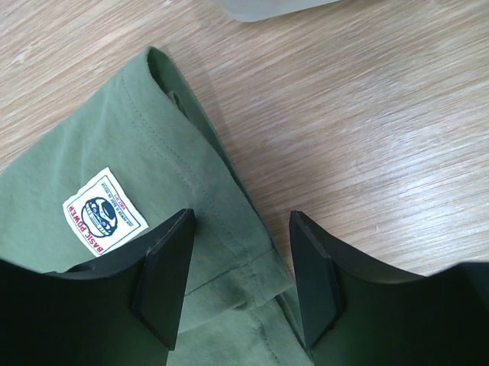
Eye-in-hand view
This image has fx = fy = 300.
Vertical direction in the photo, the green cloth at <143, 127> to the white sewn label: down.
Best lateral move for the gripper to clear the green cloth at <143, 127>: right.
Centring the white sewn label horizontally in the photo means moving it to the right.
